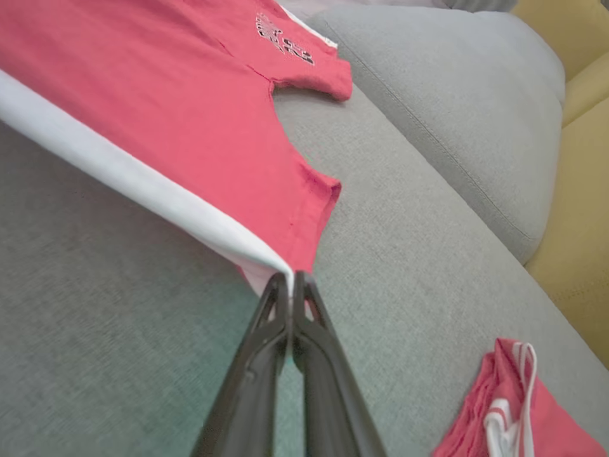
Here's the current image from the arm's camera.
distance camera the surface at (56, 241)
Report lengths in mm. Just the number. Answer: 134
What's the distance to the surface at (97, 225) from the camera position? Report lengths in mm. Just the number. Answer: 144
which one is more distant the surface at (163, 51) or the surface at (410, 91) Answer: surface at (410, 91)
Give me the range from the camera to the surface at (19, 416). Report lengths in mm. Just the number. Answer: 107
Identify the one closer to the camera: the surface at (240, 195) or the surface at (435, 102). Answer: surface at (240, 195)
